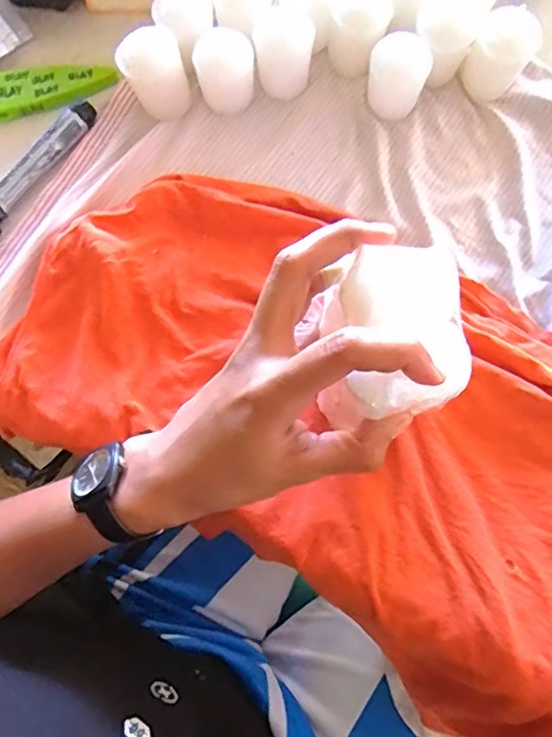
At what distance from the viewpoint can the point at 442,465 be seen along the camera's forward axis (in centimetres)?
31.7

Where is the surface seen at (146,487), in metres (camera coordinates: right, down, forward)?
(-0.062, 0.057, 0.263)

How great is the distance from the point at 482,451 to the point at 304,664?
26.4cm

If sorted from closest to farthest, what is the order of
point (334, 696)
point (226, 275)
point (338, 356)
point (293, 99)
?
point (338, 356) < point (226, 275) < point (293, 99) < point (334, 696)

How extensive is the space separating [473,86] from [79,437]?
34.3 cm

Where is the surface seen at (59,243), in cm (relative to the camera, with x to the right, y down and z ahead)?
(-13.3, -7.6, 33.7)

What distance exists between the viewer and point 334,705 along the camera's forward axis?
1.424 ft

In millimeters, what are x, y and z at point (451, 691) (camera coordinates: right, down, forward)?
(104, 192, 327)

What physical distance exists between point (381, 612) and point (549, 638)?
87mm

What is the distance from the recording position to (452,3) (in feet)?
1.18

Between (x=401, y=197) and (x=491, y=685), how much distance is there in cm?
29.2

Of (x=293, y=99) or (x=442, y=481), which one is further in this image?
(x=293, y=99)

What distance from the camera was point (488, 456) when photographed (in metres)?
0.32

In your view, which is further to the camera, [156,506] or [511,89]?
[511,89]

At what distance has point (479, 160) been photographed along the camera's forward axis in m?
0.37

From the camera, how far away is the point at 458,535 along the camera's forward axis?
30.8 cm

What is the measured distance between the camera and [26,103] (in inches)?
14.88

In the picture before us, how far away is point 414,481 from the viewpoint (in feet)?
1.04

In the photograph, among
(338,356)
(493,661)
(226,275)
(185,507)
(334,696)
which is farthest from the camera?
(334,696)

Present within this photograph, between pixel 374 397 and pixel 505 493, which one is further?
pixel 505 493

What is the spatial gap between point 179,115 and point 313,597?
434 mm

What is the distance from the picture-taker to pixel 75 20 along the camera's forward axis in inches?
15.79

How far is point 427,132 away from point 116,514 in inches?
12.40
